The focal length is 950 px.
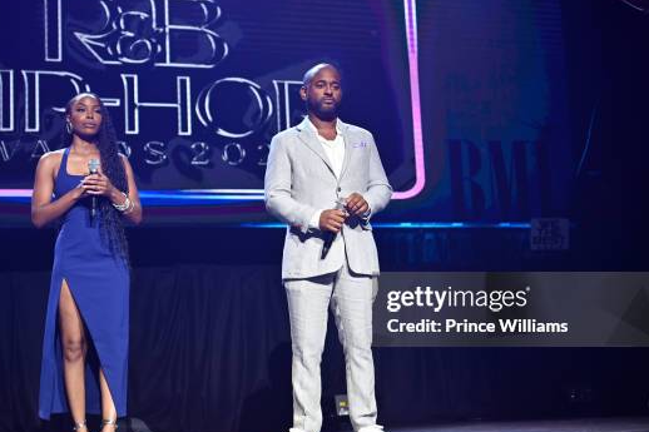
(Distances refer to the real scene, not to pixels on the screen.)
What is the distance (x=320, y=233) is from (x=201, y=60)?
1.79 meters

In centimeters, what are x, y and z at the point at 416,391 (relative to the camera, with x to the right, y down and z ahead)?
(54, 103, 560)

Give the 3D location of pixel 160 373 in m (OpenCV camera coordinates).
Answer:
(-0.89, 0.86, 5.17)

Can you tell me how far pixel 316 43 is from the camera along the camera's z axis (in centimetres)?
557

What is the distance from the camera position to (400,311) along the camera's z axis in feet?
18.4

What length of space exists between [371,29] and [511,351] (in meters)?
2.12

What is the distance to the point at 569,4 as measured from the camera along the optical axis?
6.13m

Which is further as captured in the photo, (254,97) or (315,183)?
(254,97)

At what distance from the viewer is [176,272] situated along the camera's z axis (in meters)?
5.23

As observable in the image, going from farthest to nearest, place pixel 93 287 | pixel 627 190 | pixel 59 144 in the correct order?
pixel 627 190 > pixel 59 144 > pixel 93 287

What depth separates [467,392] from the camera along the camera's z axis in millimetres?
5684

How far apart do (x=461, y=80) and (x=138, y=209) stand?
8.35 feet

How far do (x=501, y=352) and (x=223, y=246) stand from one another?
5.95 feet

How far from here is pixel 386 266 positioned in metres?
5.59

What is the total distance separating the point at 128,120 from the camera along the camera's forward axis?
5173 mm

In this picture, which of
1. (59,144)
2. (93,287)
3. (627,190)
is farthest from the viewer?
(627,190)

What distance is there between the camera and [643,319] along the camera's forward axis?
593 cm

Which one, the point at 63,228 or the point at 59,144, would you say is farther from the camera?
the point at 59,144

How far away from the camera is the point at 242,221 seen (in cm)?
527

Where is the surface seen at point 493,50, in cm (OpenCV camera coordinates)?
(104, -102, 591)

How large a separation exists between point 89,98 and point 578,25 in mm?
3459

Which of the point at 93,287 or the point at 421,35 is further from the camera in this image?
the point at 421,35

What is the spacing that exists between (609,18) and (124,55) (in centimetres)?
312
